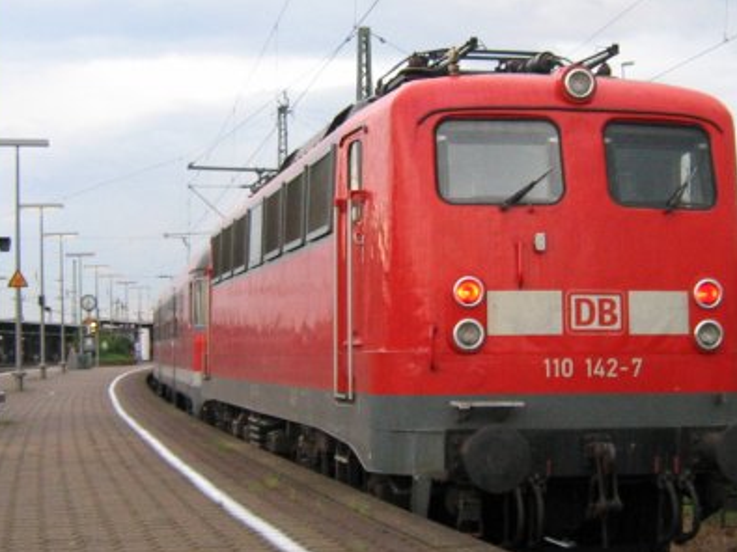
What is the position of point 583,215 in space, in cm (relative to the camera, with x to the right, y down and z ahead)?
(139, -39, 930)

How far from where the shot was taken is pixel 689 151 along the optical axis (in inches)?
383

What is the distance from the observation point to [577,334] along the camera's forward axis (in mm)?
9129

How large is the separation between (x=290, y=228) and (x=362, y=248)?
3.66 metres

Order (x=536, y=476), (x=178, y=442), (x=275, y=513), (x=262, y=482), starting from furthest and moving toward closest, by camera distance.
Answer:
(x=178, y=442) > (x=262, y=482) > (x=275, y=513) > (x=536, y=476)

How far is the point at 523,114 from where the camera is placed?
9504mm

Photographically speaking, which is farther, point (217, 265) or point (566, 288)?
point (217, 265)

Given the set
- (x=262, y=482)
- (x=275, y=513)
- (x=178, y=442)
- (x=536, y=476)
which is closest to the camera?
(x=536, y=476)

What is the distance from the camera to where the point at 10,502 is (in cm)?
1237

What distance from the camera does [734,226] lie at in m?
9.67

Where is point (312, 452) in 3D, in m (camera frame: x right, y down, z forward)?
(-0.53, 1.69, 13.97)

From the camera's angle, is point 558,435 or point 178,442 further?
point 178,442

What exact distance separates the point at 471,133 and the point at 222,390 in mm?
10757

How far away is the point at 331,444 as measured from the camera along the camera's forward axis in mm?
12689

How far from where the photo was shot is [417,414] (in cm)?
899

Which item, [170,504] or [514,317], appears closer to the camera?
[514,317]

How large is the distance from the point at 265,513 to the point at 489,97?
12.0 feet

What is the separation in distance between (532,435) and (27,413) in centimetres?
2056

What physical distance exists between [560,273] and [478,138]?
1.04 m

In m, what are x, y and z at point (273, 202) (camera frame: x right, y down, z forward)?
(-0.95, -0.74, 14.56)

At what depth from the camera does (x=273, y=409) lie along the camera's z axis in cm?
1462

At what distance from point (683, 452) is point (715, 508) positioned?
20.1 inches

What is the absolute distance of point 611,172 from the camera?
9.50 meters
